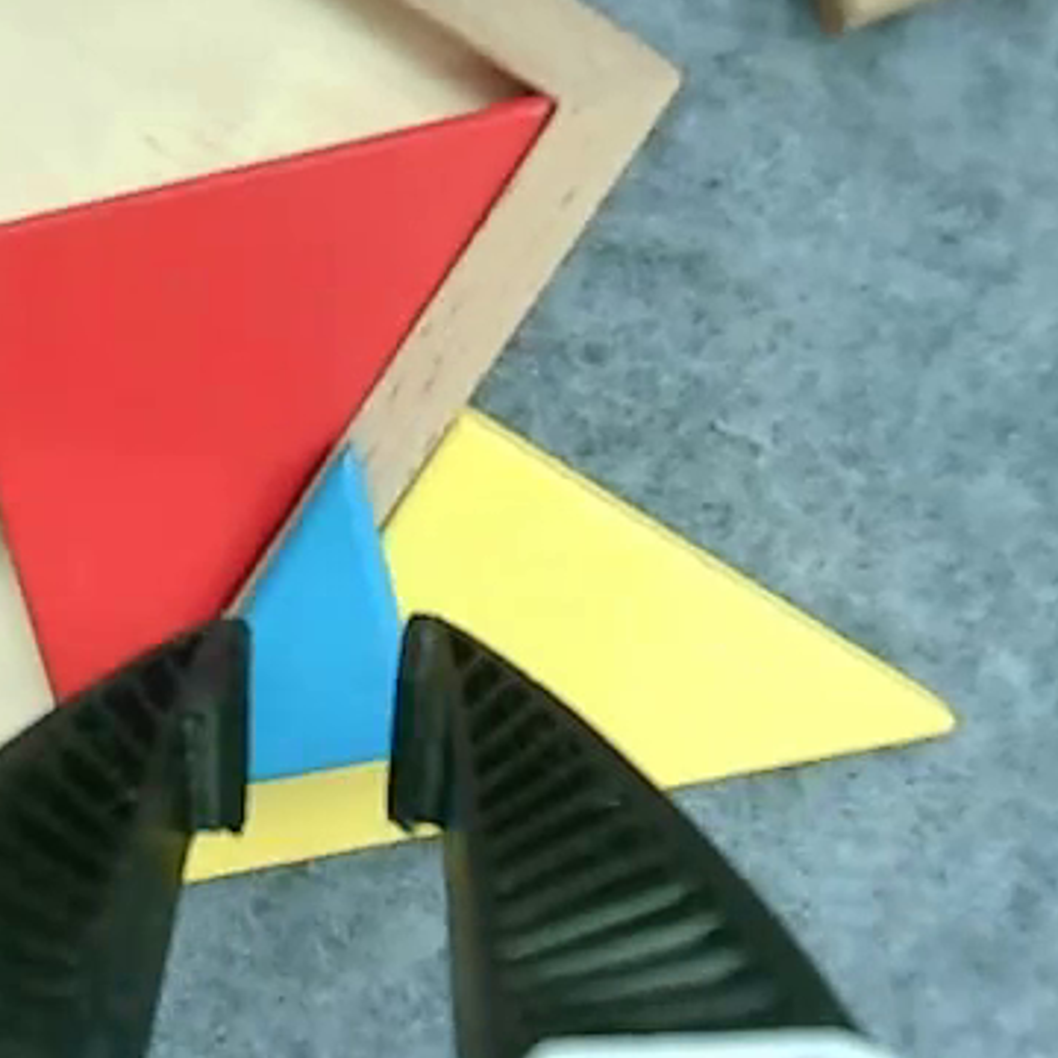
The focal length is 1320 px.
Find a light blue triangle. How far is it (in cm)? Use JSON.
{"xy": [324, 615], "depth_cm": 14.1}
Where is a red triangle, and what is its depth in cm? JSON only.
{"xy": [168, 348], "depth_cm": 14.2}
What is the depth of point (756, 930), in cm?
8.6
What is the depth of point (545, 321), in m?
0.150
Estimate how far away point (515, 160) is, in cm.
13.8
